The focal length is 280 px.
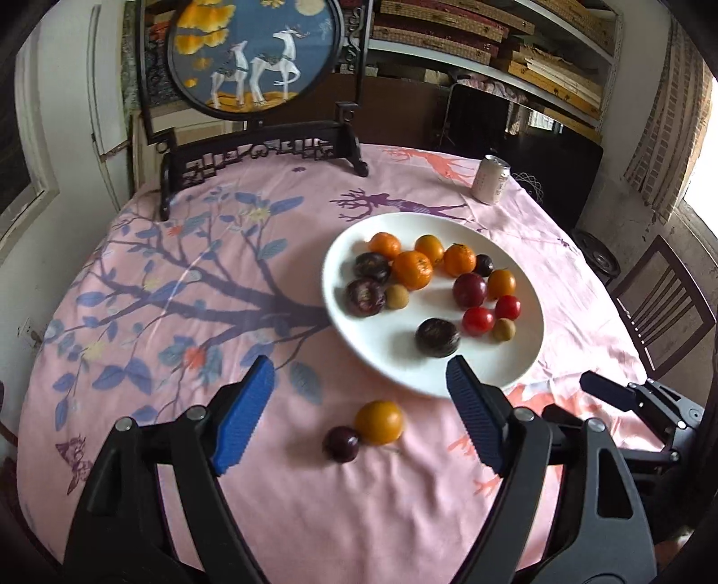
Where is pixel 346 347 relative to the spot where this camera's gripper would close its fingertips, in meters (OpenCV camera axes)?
(-0.012, 0.023, 0.123)

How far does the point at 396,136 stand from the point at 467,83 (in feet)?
1.478

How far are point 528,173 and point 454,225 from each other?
1089mm

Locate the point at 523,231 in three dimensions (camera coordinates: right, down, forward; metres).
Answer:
(0.293, -0.095, 0.422)

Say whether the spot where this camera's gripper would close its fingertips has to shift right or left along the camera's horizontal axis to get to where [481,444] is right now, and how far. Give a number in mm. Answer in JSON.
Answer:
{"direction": "right", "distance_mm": 41}

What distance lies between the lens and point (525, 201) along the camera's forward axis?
0.523m

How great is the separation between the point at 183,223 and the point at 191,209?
37 millimetres

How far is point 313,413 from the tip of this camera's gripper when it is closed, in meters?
0.111

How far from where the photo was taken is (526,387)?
23.7cm

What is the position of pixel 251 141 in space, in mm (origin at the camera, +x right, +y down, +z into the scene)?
(-193, -256, 418)

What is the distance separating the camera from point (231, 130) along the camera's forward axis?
972mm

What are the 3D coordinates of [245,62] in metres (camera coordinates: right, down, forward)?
(-0.183, -0.357, 0.308)

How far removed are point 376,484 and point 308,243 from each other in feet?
0.908

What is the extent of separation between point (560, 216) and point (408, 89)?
3.414 ft

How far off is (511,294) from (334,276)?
208mm

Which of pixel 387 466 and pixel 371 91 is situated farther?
pixel 371 91

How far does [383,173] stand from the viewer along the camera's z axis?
0.518 metres

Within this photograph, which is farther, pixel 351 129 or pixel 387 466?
pixel 351 129

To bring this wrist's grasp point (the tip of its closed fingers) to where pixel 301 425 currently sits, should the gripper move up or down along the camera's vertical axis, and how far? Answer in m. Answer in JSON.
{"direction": "down", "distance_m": 0.079}

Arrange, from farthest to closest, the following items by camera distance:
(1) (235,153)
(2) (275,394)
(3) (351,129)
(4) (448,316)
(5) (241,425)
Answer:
(3) (351,129)
(1) (235,153)
(4) (448,316)
(2) (275,394)
(5) (241,425)

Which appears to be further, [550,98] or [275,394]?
[550,98]

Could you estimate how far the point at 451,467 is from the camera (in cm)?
18.3

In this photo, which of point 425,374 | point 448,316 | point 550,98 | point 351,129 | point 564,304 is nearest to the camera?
point 425,374

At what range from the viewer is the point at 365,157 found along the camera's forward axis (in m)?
0.566

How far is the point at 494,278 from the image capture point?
0.297 m

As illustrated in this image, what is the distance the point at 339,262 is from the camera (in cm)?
29.7

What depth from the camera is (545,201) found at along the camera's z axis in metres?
1.151
